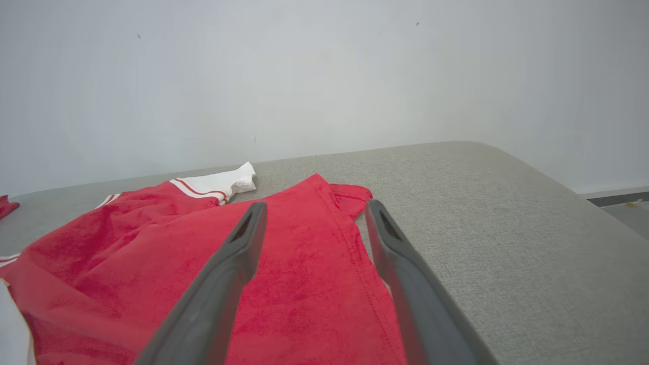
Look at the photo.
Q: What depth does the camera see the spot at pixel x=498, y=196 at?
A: 0.293 m
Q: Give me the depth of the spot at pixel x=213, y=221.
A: 0.247 m
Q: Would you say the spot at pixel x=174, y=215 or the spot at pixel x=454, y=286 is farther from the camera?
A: The spot at pixel x=174, y=215
